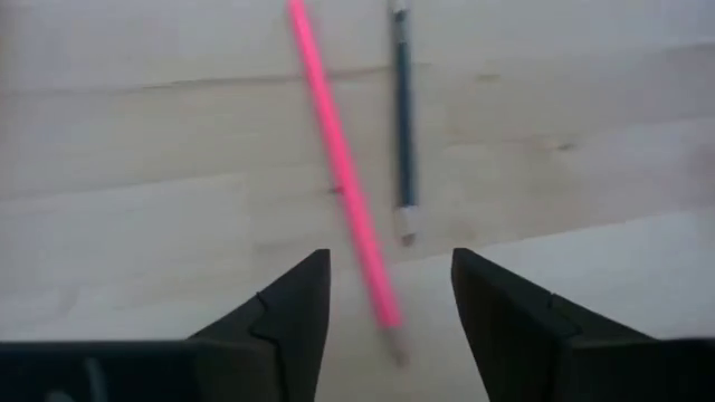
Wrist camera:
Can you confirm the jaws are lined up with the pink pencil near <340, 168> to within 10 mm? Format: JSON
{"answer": false}

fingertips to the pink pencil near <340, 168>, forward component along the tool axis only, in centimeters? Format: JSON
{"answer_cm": 5.7}

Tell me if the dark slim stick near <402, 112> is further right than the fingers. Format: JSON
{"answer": true}

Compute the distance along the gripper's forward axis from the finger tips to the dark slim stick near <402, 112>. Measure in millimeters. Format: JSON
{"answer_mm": 84}

